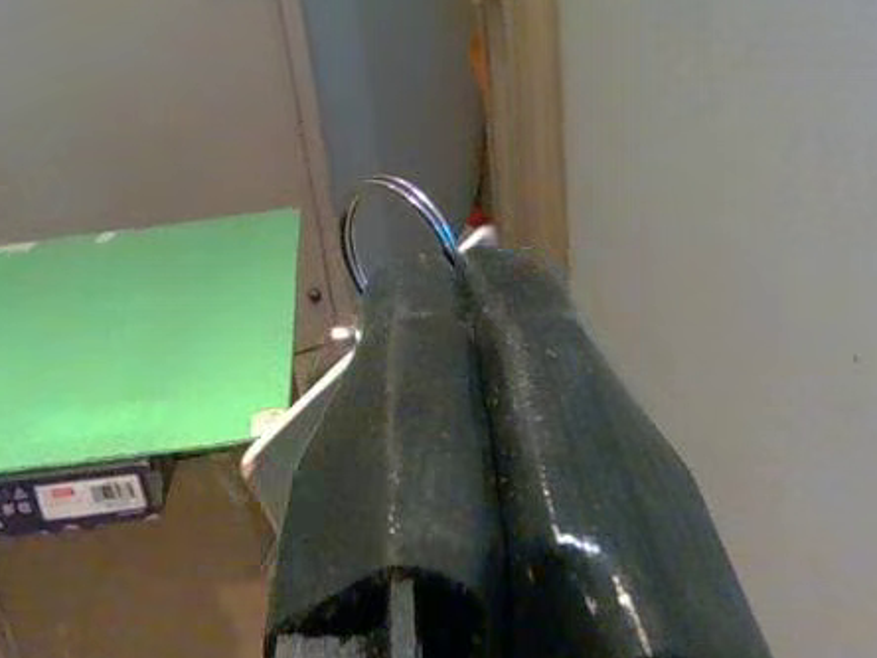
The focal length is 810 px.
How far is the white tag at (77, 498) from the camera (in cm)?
57.9
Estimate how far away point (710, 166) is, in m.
0.539
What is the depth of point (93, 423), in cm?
60.4
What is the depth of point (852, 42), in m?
0.403
